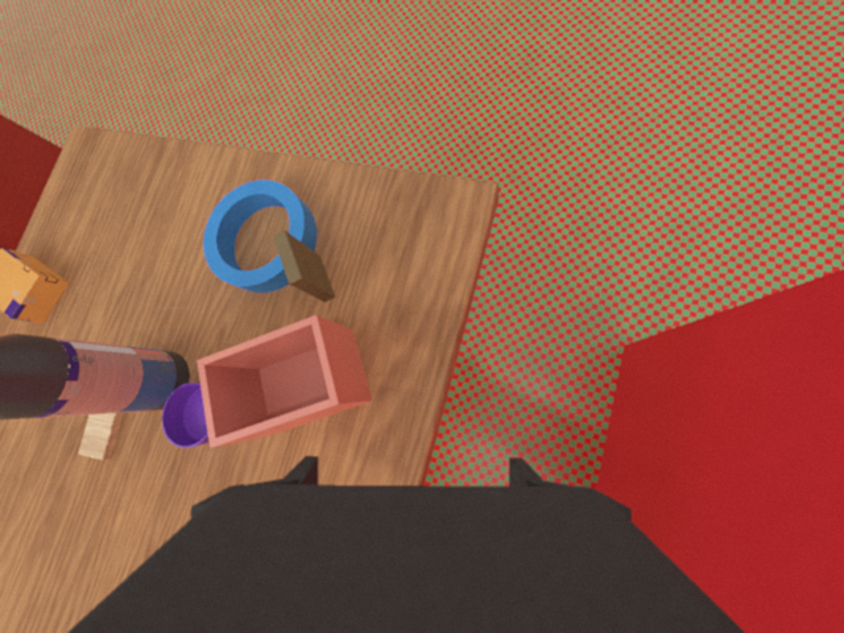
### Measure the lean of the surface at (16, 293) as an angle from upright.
89°

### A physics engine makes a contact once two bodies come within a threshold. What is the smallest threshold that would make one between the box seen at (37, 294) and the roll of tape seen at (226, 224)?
192 mm

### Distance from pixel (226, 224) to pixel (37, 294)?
225 mm

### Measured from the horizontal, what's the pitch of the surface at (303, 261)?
90°

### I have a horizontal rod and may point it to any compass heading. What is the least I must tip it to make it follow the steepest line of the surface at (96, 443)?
0°

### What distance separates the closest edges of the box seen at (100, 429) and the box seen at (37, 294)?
126 mm

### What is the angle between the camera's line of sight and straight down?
16°

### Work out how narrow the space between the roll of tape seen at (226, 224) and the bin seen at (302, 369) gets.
63 mm

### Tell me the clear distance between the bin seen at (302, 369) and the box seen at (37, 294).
258 mm

